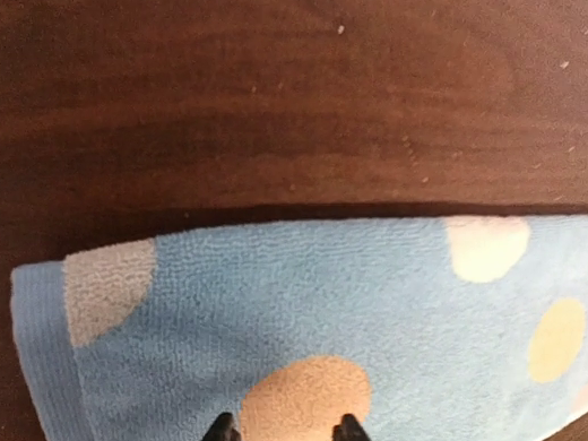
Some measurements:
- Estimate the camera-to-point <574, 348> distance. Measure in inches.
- 6.6 inches
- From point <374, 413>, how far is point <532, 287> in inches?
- 3.5 inches
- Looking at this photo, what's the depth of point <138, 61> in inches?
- 3.8 inches
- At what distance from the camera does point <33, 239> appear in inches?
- 3.5 inches
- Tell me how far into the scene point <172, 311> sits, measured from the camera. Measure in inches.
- 4.0 inches
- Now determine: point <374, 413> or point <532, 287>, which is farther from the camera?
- point <532, 287>
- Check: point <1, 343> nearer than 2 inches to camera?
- nope
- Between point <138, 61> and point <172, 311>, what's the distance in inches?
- 2.8 inches
